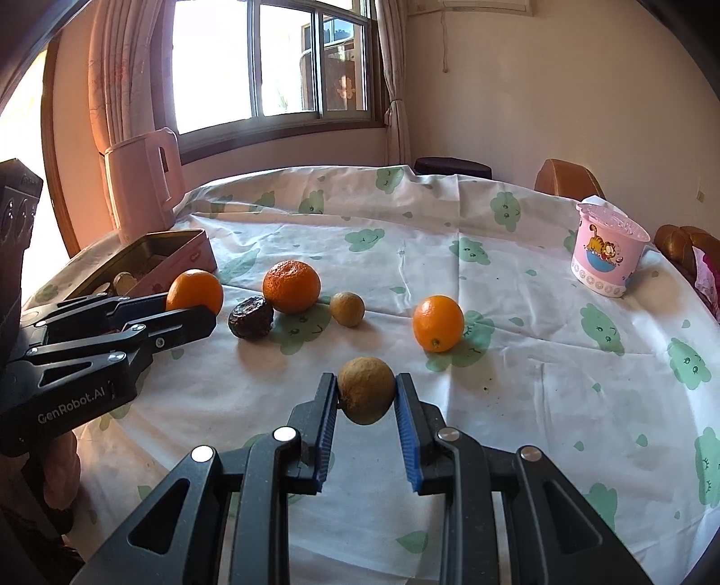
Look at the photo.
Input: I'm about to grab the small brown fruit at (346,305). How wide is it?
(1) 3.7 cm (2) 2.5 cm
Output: 2
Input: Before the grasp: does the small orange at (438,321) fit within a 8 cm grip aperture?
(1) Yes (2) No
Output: 1
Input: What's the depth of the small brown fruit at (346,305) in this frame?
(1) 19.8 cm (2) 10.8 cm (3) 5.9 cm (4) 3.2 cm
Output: 1
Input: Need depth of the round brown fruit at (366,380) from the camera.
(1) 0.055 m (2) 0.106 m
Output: 2
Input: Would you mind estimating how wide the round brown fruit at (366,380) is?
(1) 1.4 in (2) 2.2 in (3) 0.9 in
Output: 3
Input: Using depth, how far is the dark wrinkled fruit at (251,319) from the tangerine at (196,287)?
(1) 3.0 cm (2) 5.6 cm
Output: 2
